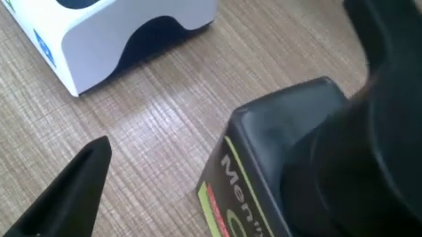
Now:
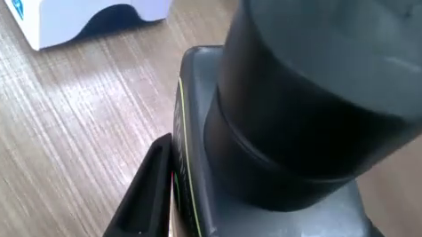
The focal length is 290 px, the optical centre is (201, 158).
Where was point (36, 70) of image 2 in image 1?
[81, 119]
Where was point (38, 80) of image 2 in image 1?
[84, 129]
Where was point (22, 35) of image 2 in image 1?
[61, 83]
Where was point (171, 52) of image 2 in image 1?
[226, 57]
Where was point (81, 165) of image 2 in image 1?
[145, 221]
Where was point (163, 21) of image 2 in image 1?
[212, 24]
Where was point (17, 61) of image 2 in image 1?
[60, 114]
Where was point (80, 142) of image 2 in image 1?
[140, 192]
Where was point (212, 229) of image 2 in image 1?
moved
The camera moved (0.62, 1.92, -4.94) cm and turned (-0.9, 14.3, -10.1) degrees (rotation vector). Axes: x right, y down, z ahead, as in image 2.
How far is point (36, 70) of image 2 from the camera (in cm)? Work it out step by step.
Same point in image 1: (81, 119)
Lens distortion: small
Corrected for the turn = (81, 119) rotated by (0.9, -14.3, 10.1) degrees = (-5, 78)
Disparity in x = -5 − 36 = -41 px
Pixels from centre = -5 − 201 = -206 px
Depth = (focal length × move right − pixels from centre × move ahead) ÷ disparity = (290 × 0.62 − (-206) × (-4.94)) ÷ (-41) = (179.8 − 1017.64) ÷ (-41) = -837.84 ÷ (-41) = 20.4 cm
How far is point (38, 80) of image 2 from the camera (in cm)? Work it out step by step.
Same point in image 1: (84, 129)
Lens distortion: small
Corrected for the turn = (84, 129) rotated by (0.9, -14.3, 10.1) degrees = (-3, 90)
Disparity in x = -3 − 38 = -41 px
Pixels from centre = -3 − 201 = -204 px
Depth = (focal length × move right − pixels from centre × move ahead) ÷ disparity = (290 × 0.62 − (-204) × (-4.94)) ÷ (-41) = (179.8 − 1007.76) ÷ (-41) = -827.96 ÷ (-41) = 20.2 cm
